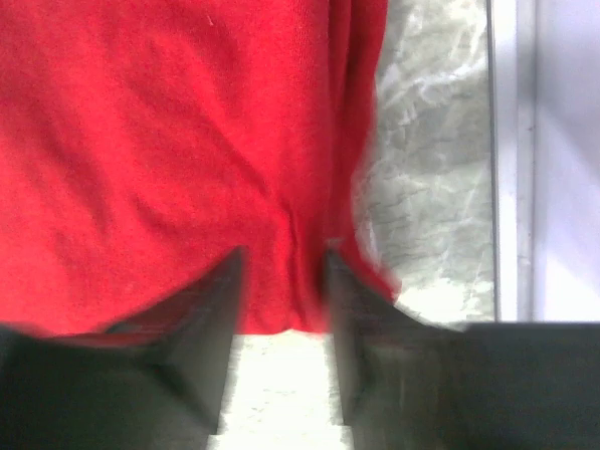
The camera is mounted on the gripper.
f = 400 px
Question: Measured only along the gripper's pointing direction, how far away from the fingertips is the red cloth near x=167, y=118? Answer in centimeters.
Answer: ~5.4 cm

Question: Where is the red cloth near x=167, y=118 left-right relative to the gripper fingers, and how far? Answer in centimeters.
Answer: 5.0 cm left

